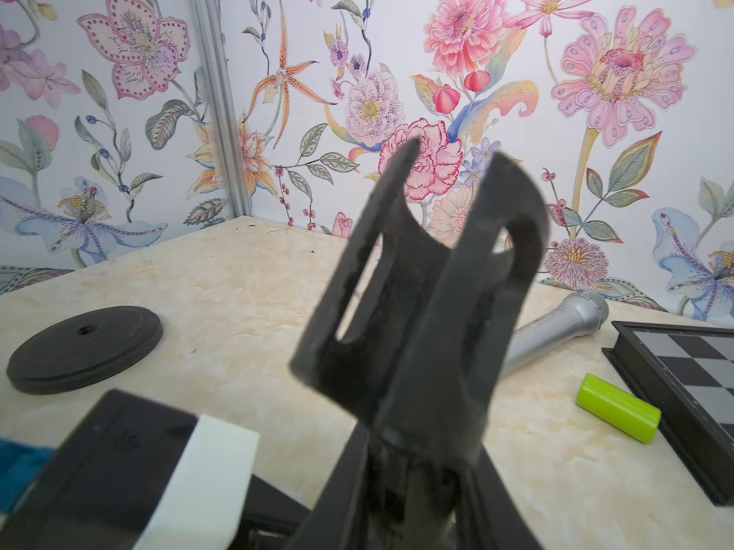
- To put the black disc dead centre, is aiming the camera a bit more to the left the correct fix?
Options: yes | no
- yes
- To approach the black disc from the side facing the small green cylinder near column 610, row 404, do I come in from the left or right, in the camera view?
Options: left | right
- right
